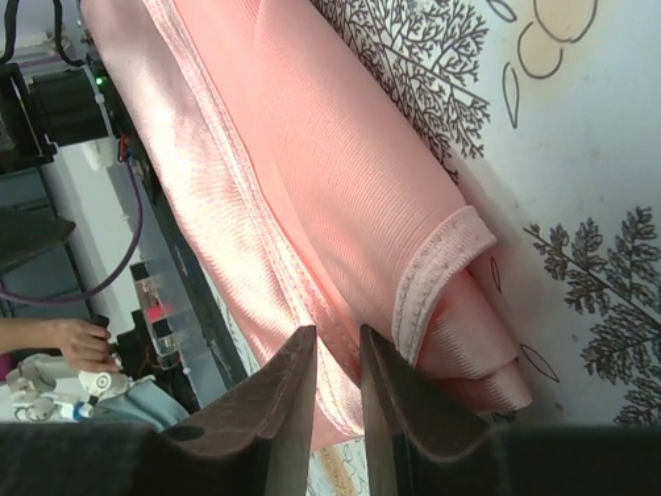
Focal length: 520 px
Which is at a greater distance from the camera, the spot at pixel x=626, y=412 or the spot at pixel x=59, y=204?
A) the spot at pixel x=59, y=204
B) the spot at pixel x=626, y=412
A
Which is closer to the camera if you compare the spot at pixel x=320, y=105 and the spot at pixel x=310, y=259?
A) the spot at pixel x=320, y=105
B) the spot at pixel x=310, y=259
A
Please tell me the depth of the spot at pixel x=627, y=151 as seen from the camera.
A) 0.122 m
B) 0.037 m
C) 0.067 m
C
Depth comparison between the spot at pixel x=67, y=182 and the spot at pixel x=577, y=138: which is farther?
A) the spot at pixel x=577, y=138
B) the spot at pixel x=67, y=182
B
